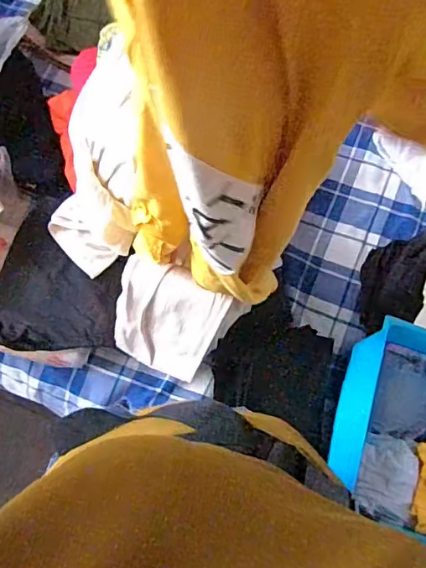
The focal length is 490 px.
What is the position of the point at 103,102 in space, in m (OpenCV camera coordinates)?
(-0.160, -0.263, 0.700)

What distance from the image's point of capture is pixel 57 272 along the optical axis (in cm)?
76.8

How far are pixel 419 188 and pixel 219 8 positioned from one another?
76.6 centimetres

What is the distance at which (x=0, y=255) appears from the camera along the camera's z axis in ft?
2.56

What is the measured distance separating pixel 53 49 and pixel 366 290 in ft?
2.51

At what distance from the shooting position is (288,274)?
86.8 centimetres

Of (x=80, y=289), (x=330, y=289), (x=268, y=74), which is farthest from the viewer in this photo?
(x=330, y=289)

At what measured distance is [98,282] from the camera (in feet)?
2.54

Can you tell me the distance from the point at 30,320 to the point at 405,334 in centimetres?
55.5

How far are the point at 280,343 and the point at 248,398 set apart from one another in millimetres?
102

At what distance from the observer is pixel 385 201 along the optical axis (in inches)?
36.96

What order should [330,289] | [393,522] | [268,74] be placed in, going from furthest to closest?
1. [330,289]
2. [393,522]
3. [268,74]

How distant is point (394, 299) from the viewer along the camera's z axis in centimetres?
85.6

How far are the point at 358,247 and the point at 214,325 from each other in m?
0.34

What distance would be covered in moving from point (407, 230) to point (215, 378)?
0.44 m

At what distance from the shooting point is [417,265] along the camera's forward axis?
0.86 meters

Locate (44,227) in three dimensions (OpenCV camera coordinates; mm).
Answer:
(-280, -93, 791)

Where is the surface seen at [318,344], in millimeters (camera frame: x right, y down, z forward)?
(164, 96, 812)

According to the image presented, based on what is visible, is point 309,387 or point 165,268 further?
point 309,387

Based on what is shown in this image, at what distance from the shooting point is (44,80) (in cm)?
92.7

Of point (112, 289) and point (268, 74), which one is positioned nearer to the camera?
point (268, 74)

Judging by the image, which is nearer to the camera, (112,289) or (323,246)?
(112,289)

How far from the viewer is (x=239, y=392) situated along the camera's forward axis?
0.79 meters
